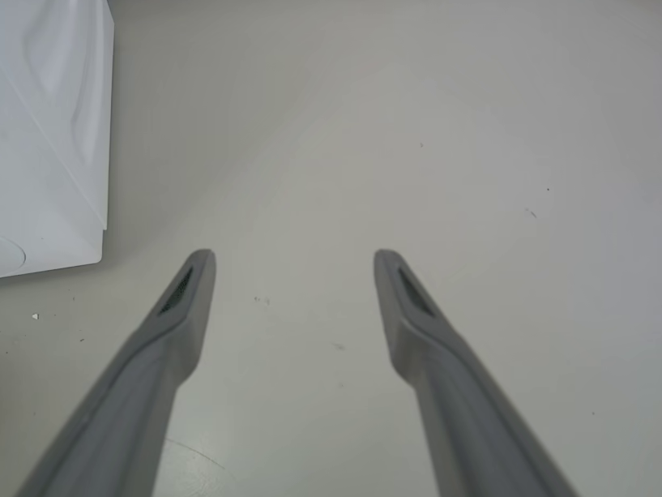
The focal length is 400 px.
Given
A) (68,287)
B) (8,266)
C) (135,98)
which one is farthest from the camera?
(135,98)

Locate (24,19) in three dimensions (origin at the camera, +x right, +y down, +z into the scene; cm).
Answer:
(-25.4, -19.2, 29.7)

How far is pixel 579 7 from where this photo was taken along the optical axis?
0.826 m

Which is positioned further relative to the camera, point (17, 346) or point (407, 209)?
point (407, 209)

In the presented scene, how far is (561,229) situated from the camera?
547 mm

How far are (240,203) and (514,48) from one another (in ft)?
1.898

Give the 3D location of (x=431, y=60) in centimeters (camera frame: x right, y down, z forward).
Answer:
(17.0, -32.0, 69.0)

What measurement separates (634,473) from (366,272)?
0.329 meters

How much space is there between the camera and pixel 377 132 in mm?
595

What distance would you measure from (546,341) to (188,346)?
18.78 inches

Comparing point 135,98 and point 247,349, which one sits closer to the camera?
point 247,349

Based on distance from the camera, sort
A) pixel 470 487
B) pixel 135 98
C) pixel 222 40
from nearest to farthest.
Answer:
1. pixel 470 487
2. pixel 135 98
3. pixel 222 40

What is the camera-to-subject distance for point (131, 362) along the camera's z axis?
72 mm

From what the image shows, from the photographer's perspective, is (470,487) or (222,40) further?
(222,40)

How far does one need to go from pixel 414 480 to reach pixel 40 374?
385 millimetres

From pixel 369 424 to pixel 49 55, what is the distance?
47.0cm

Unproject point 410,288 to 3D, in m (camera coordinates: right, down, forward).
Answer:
(0.019, 0.010, 0.100)

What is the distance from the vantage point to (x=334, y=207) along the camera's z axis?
52.2 cm

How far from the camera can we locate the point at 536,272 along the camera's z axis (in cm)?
51.1

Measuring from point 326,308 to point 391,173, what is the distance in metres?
0.220

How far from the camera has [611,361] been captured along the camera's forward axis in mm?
467

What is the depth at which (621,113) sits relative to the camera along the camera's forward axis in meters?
0.676

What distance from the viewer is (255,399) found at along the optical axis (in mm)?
399
